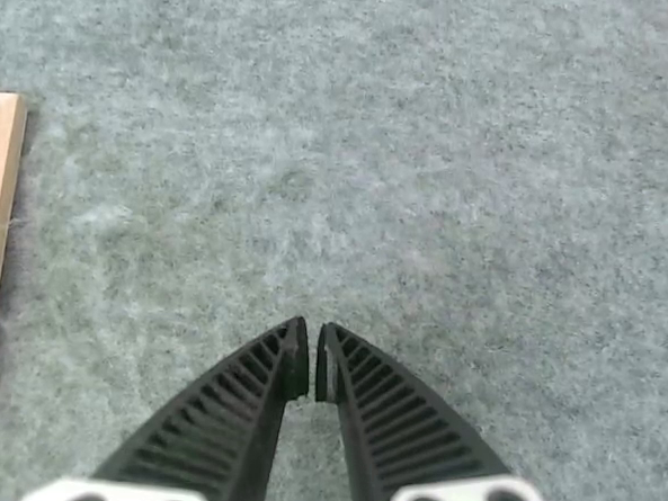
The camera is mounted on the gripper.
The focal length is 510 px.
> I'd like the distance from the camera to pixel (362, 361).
The camera is 4.5 inches from pixel (362, 361).
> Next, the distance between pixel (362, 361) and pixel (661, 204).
The distance is about 6.8 inches.
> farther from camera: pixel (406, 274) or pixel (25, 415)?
Pixel (406, 274) lies farther out.
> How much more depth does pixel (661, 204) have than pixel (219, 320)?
I'd say 1.7 inches.
